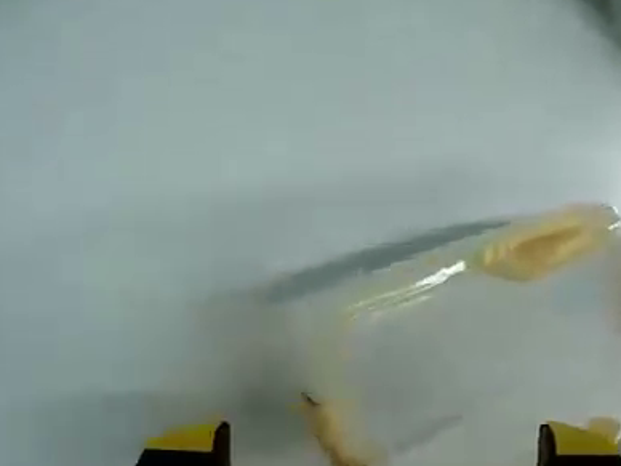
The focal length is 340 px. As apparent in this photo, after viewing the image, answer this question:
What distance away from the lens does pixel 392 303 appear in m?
0.16

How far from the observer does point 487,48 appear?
0.20 m

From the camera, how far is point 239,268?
0.498 ft

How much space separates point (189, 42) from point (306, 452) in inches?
8.75

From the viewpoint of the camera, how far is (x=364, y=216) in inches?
6.49

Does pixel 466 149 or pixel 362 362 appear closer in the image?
pixel 362 362

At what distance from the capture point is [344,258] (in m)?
0.16

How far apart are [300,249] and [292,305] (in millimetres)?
26

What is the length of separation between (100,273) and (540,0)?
0.42m

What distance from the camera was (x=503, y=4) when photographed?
0.682ft

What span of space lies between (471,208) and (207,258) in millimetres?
143

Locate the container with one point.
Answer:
(471, 354)

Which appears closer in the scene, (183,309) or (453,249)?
(183,309)

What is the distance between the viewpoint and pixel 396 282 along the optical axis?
0.16 metres

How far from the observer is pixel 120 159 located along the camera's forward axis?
0.15 metres

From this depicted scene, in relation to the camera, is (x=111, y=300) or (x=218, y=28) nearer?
(x=111, y=300)

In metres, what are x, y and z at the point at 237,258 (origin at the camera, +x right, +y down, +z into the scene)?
(-0.033, 0.011, 0.152)

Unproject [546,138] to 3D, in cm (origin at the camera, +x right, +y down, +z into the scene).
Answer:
(16.8, -7.6, 19.8)
